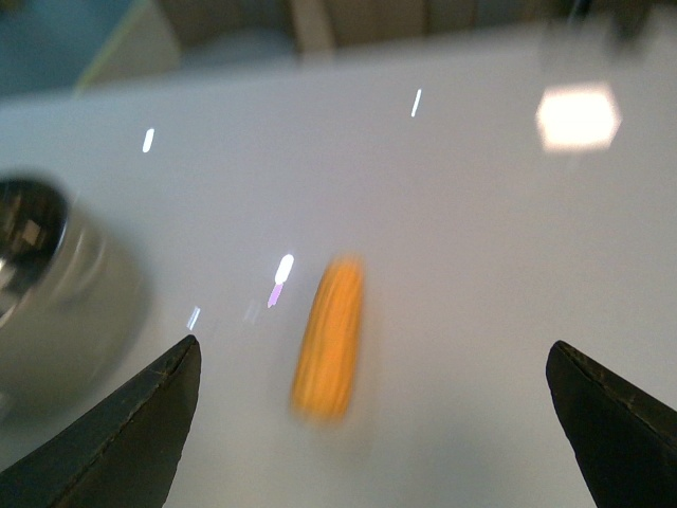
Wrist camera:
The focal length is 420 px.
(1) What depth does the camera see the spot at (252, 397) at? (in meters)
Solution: about 0.402 m
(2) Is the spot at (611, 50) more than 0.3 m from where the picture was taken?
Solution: yes
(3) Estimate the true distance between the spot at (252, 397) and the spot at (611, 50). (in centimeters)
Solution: about 69.2 cm
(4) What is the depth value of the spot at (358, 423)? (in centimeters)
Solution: about 37.1 cm
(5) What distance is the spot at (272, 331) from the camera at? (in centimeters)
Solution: about 43.8 cm
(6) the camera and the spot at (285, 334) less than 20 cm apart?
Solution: no
